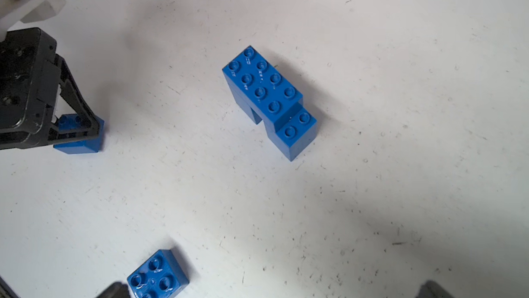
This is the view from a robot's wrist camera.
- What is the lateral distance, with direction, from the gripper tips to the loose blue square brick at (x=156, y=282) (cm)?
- Approximately 9.0 centimetres left.
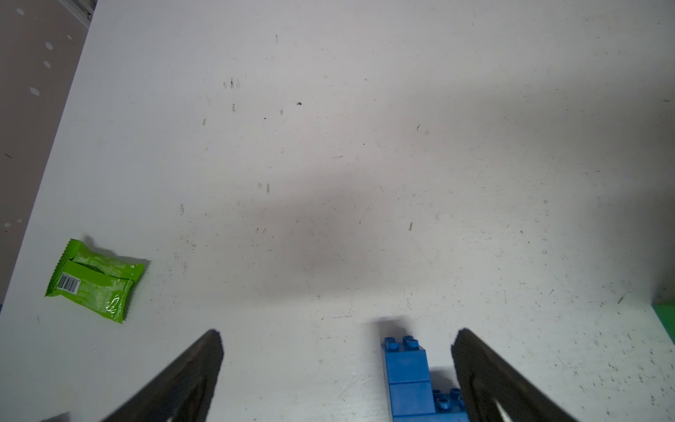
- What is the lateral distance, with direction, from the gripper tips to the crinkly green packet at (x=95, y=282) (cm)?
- Approximately 23.4 centimetres left.
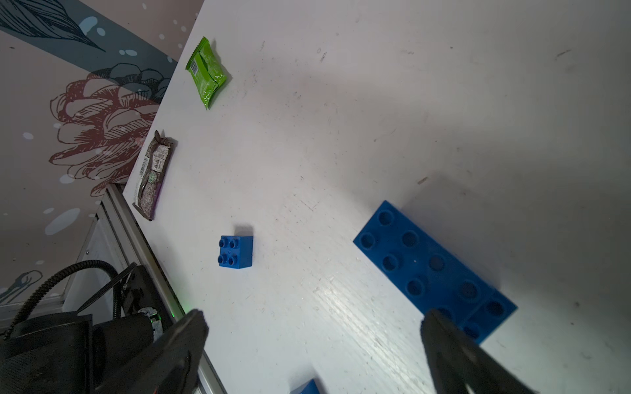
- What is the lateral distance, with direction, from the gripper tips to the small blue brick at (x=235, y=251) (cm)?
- Approximately 8.5 centimetres left.
